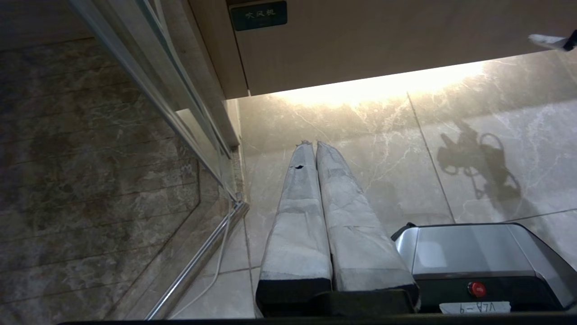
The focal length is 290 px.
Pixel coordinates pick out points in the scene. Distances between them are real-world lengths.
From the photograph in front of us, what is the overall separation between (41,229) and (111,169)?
0.227 m

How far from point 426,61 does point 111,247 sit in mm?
919

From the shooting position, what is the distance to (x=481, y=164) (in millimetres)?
858

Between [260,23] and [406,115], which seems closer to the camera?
[260,23]

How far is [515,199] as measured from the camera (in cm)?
81.9

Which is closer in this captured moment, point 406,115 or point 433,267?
point 433,267

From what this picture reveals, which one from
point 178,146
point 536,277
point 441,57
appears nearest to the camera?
point 536,277

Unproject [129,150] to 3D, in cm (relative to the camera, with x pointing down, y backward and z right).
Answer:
(-4.6, -87.6, -46.1)

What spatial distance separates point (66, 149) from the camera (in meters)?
0.878

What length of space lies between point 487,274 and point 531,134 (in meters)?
0.606

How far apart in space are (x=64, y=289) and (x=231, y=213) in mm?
444

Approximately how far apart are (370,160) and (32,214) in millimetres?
959

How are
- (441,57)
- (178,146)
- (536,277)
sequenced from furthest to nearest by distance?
1. (178,146)
2. (441,57)
3. (536,277)

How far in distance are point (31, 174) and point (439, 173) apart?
46.62 inches

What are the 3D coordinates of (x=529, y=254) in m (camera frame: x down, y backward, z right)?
(0.165, -0.538, 0.460)

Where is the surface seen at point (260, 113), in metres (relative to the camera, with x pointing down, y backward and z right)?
(-0.172, -0.952, -0.078)

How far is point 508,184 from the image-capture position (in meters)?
0.833

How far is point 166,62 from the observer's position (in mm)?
382

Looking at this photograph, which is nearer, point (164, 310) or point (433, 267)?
point (433, 267)

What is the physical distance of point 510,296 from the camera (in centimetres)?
51.3

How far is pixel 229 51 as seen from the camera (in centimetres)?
57.7

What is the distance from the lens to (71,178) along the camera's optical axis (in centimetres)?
84.0

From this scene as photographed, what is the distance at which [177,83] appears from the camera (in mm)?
426
